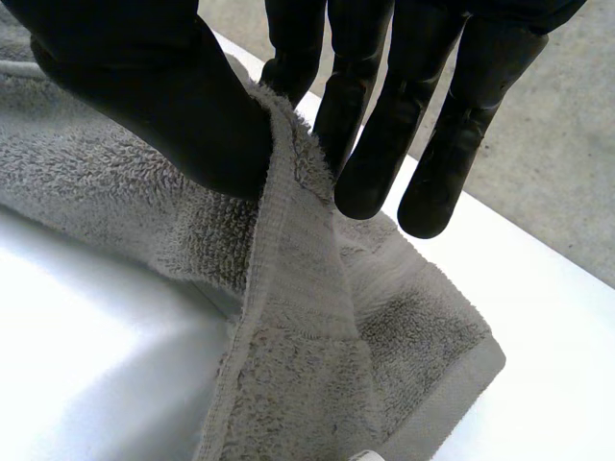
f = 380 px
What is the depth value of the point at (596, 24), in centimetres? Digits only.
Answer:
49.7
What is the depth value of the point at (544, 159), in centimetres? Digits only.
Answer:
56.4
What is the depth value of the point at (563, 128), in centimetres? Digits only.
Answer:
54.2
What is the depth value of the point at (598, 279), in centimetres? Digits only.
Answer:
55.8
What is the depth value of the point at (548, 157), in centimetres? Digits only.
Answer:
56.1
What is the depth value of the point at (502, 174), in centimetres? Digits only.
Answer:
60.0
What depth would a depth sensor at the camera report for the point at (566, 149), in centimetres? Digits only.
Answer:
54.6
